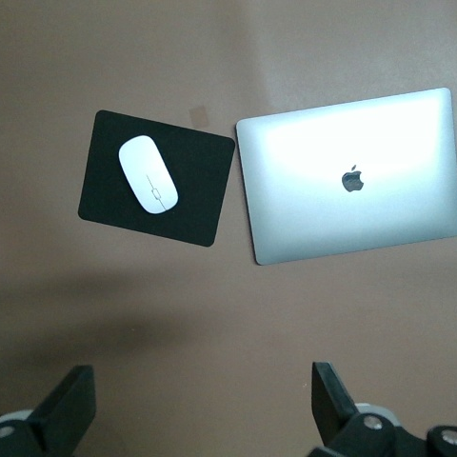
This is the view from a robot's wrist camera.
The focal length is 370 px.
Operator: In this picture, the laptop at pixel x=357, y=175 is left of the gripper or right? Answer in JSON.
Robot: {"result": "right"}
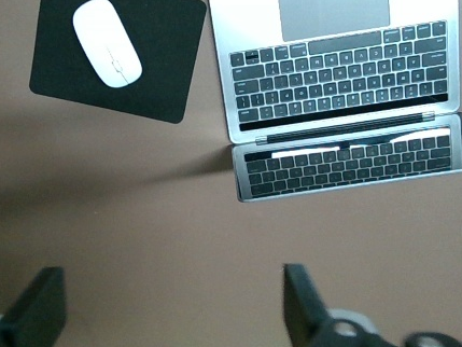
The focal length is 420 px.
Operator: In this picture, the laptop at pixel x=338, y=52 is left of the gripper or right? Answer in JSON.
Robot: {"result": "right"}
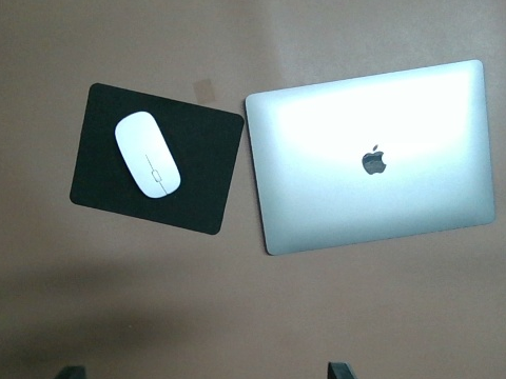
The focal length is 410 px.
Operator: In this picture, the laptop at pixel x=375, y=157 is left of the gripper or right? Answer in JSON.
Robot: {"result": "right"}
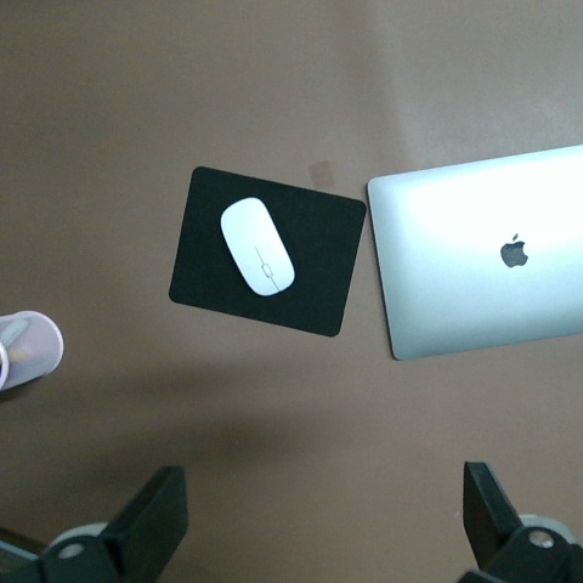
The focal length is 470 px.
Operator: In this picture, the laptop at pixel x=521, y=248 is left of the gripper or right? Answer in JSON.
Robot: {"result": "right"}
